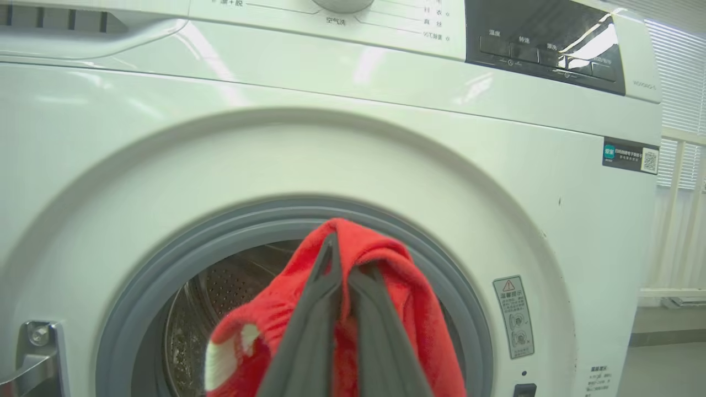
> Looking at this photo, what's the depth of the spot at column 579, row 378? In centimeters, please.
Approximately 21.3 cm.
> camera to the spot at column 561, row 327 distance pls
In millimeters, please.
I'd say 213 mm.
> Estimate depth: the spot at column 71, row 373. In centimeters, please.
Somewhere near 17.8 cm.
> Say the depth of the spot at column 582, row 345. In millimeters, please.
Its depth is about 210 mm.
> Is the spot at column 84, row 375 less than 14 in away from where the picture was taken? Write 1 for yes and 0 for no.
1
